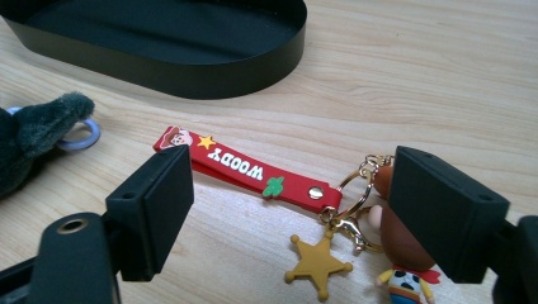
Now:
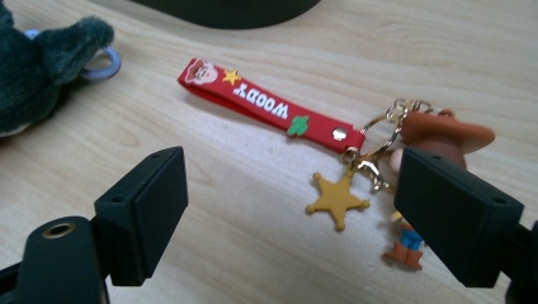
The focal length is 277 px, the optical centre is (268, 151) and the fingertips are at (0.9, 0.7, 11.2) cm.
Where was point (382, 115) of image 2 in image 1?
[356, 172]
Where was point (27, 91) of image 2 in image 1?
out of view
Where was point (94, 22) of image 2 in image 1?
[75, 97]
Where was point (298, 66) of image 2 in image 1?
[273, 129]
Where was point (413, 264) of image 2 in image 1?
out of view
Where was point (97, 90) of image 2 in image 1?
[72, 160]
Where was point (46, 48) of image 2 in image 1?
[23, 122]
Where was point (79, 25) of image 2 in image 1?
[60, 101]
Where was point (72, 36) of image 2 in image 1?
[52, 110]
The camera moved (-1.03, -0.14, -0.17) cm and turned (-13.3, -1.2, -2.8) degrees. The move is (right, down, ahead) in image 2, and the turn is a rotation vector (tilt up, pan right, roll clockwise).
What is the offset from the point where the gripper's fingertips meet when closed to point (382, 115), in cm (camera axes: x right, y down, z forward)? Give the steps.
Same point in image 1: (356, 172)
Lens distortion: small
Corrected for the turn = (356, 172) rotated by (13.3, 1.2, 2.8) degrees = (364, 112)
Shift in x = 364 - 382 = -18 px
Pixels from centre = 364 - 268 = 96 px
Depth = (focal length * move right - pixels from centre * move ahead) / shift = (277 * (-1.03) - 96 * (-0.17)) / (-18) = (-285.31 - (-16.32)) / (-18) = -268.99 / (-18) = 14.9 cm
Right of the camera = (x - centre x) * depth / focal length = (382 - 268) * 14.9 / 277 = 6.1 cm
Down from the camera = (y - centre y) * depth / focal length = (115 - 151) * 14.9 / 277 = -1.9 cm
Offset = (right, down, depth) - fingertips = (6.1, -1.9, 14.9) - (0.9, 0.7, 11.2) = (5.2, -2.6, 3.7) cm
Would closing now pinch that exact spot? no
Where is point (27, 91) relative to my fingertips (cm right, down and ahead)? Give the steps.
Same point in image 1: out of view, so can't triangulate
Depth by eye: about 13.5 cm
Right of the camera: about -11.9 cm
Down from the camera: about -3.0 cm
Offset = (right, down, depth) - fingertips = (-11.9, -3.0, 13.5) - (0.9, 0.7, 11.2) = (-12.8, -3.7, 2.3) cm
Would closing now pinch that exact spot? no
